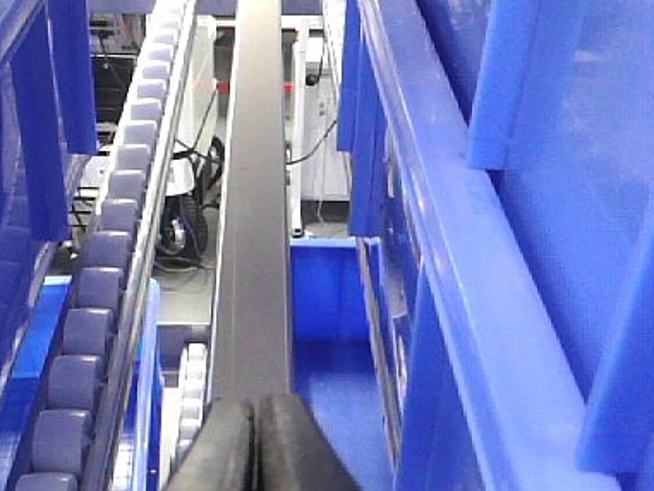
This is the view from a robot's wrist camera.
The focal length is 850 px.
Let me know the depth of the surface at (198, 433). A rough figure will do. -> 0.10 meters
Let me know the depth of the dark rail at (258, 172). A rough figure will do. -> 0.53 meters
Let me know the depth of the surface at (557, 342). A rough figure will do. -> 0.17 meters
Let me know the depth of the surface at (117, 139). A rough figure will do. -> 0.61 meters
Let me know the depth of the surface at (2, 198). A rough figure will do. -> 0.37 meters
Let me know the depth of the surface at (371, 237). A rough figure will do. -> 0.51 meters
